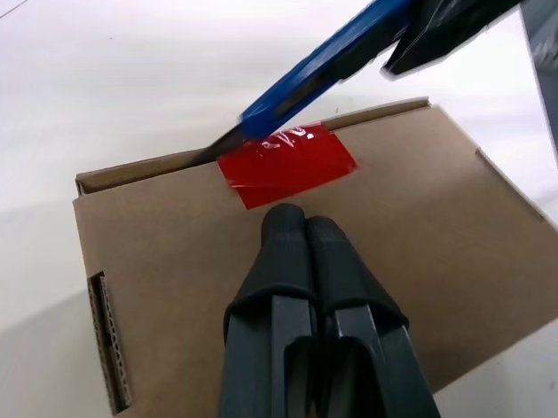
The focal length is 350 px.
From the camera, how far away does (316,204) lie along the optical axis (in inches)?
4.76

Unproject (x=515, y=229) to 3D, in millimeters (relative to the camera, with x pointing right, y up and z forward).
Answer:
(83, -7, 121)

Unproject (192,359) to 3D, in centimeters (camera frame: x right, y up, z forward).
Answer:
(-2.0, -3.6, 8.1)

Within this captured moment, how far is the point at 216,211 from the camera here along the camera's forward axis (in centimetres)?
10.9

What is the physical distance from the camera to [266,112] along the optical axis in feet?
0.422

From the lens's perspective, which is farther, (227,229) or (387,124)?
(387,124)

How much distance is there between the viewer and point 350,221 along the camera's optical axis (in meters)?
0.116

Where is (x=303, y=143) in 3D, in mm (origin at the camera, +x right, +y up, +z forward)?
(10, 26, 138)

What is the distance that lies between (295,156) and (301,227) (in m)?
0.045

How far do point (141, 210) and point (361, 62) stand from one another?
0.089 metres

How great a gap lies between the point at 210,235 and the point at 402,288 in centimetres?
5.9

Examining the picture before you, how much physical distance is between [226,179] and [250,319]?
64 millimetres

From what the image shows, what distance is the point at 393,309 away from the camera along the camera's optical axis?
0.210ft

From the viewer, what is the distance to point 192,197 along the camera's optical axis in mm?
110

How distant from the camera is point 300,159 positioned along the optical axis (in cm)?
12.9

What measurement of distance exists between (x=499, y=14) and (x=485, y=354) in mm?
102

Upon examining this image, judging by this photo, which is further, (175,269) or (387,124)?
(387,124)

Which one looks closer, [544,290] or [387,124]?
[544,290]

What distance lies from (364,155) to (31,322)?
0.157 metres

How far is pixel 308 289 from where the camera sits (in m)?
0.064

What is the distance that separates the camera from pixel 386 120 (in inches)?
6.10
